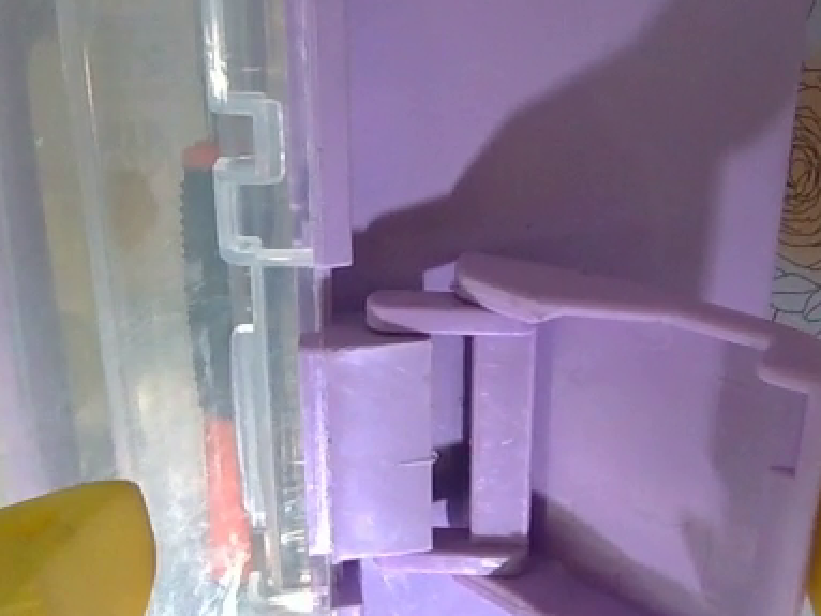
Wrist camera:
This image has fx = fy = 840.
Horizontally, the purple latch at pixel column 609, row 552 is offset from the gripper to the right.
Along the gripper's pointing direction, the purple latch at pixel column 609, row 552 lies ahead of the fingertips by 0.8 cm.
